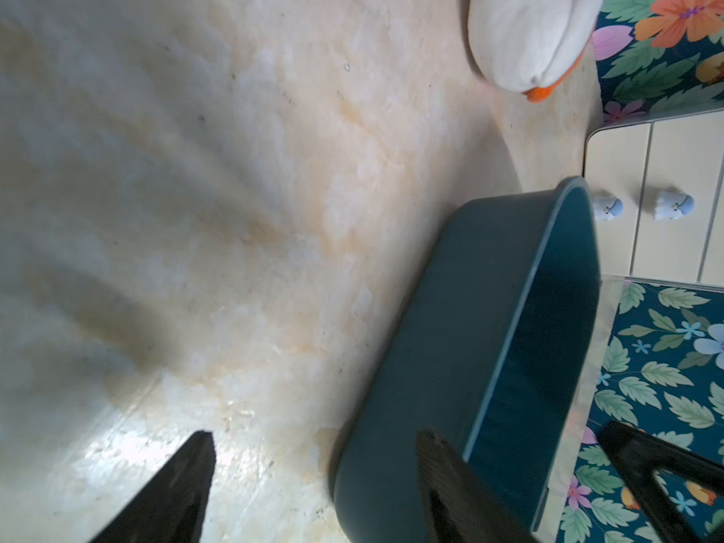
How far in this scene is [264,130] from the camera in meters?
0.118

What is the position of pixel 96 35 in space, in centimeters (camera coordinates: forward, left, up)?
(7.8, 7.7, 6.5)

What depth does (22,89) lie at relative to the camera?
0.069 metres

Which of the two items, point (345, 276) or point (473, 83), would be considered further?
point (473, 83)

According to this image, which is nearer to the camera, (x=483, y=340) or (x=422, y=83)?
(x=483, y=340)

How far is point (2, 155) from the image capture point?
0.068m

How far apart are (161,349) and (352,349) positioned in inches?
3.86

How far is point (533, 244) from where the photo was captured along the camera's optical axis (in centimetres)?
15.9

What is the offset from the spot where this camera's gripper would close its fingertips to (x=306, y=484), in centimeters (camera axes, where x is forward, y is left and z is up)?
(6.7, 1.8, -5.7)

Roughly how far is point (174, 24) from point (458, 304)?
168 mm

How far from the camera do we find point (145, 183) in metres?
0.091

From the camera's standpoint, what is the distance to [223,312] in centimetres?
11.6

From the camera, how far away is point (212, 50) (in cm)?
10.1

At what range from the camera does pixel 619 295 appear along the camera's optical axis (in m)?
0.794

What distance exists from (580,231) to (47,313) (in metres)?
0.288

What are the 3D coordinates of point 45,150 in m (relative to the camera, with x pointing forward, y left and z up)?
(0.073, 0.089, 0.032)

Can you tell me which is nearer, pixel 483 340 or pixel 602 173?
pixel 483 340

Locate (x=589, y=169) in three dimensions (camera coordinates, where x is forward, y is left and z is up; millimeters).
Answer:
(426, -283, 120)

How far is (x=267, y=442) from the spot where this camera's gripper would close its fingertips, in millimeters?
62

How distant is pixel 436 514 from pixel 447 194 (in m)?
0.176

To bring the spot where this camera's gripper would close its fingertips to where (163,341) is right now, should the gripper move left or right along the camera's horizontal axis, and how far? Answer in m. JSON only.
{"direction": "left", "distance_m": 0.059}

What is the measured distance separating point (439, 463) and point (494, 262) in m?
0.112

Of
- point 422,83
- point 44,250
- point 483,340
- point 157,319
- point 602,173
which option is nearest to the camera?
point 44,250

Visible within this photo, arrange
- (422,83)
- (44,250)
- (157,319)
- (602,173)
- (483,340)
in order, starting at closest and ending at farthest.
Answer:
(44,250)
(157,319)
(483,340)
(422,83)
(602,173)

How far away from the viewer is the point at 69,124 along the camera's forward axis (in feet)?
0.250

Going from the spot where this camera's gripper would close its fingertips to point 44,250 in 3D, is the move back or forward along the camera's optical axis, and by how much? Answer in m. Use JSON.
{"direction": "back", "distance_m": 0.019}

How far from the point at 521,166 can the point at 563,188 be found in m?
0.145
